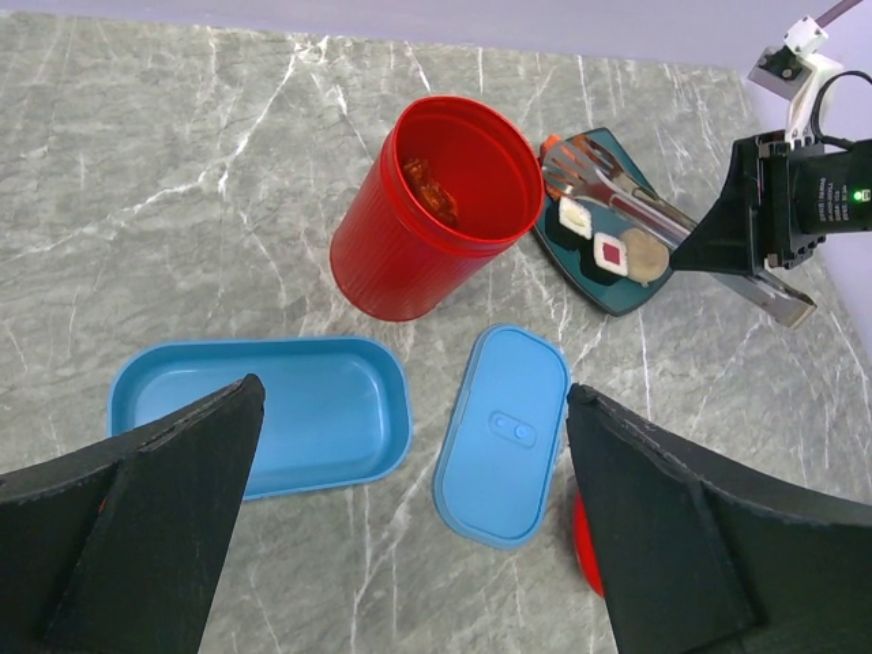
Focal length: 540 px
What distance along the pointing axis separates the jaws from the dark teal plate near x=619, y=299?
Approx. 286 mm
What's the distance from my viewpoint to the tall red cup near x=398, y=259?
Approx. 354 mm
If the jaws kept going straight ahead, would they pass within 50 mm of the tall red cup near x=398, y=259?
No
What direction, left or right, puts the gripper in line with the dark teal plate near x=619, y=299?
Right
